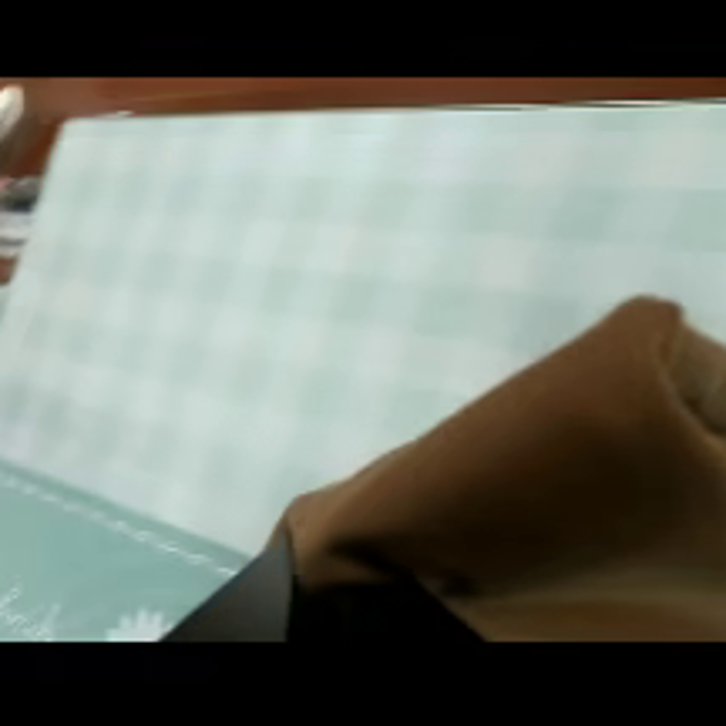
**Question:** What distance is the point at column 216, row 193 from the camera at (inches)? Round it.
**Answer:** Estimated at 29 inches.

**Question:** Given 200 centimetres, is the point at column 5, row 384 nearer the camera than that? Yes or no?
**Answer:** yes

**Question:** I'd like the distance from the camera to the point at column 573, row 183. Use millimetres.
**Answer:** 563 millimetres from the camera.

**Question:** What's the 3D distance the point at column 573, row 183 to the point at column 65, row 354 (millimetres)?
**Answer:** Somewhere around 525 millimetres.

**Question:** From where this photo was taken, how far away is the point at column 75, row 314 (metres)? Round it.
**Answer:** Approximately 0.80 metres.

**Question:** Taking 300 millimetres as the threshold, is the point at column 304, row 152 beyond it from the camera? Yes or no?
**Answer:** yes

